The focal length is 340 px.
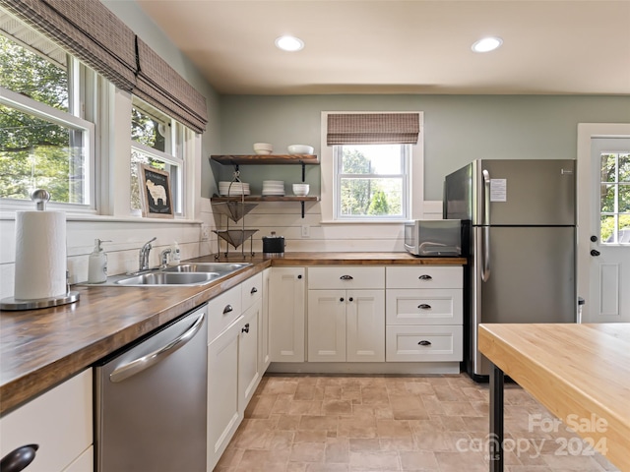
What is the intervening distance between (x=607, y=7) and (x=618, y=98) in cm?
171

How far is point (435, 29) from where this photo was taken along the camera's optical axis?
6.88 feet

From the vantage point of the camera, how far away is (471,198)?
2.47m

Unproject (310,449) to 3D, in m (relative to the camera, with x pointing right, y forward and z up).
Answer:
(-0.02, 1.70, -1.08)

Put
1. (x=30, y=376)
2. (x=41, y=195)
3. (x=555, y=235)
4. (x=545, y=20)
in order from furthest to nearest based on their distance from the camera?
(x=555, y=235), (x=545, y=20), (x=41, y=195), (x=30, y=376)

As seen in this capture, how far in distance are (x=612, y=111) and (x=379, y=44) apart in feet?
8.15

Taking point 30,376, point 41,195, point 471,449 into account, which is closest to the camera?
point 30,376

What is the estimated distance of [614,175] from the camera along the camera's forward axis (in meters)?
3.16

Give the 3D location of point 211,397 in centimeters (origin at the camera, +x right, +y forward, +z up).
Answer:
(-42, 137, -66)

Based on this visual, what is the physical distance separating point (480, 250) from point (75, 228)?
2.40m

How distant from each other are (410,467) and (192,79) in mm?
2815

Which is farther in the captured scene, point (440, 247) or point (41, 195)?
point (440, 247)

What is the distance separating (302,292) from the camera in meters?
2.51

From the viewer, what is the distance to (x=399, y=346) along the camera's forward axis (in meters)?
2.52

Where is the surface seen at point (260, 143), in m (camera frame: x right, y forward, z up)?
(-0.51, 3.12, 0.87)

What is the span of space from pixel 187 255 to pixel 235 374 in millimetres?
1063

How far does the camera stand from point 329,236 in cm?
314

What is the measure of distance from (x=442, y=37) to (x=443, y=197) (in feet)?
4.47

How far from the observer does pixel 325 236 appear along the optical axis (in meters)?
3.14

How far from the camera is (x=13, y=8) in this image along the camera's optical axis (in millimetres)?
1101

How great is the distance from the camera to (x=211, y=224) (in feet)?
9.62

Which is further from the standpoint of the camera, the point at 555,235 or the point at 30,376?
the point at 555,235

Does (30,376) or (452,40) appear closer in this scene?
(30,376)
